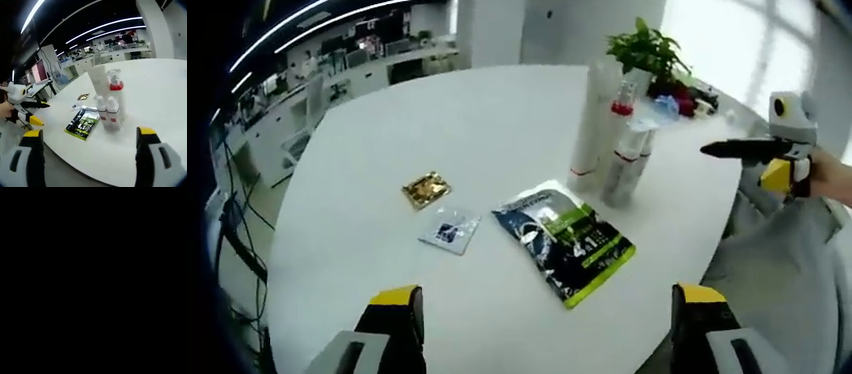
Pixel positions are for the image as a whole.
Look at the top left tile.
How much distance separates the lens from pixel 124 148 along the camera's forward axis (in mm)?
172

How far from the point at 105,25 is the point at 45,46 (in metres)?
3.729

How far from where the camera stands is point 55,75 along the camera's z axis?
3770 millimetres

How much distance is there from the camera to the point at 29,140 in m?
0.060

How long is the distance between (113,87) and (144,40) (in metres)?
5.638

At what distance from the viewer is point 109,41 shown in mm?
4205

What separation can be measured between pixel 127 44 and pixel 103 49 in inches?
78.08

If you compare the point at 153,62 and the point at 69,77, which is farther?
the point at 69,77

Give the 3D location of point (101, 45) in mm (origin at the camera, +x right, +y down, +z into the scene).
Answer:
(548, -3083, 4633)

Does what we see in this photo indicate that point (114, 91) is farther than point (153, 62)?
No

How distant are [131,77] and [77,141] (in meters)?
0.497

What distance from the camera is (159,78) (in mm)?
383

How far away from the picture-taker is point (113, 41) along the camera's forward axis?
411.3cm

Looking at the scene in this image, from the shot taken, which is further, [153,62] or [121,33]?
[121,33]

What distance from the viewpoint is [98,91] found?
0.845 ft

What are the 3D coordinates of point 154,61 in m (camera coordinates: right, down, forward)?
(0.680, -0.347, 0.667)

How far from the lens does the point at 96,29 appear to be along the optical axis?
159.46 inches
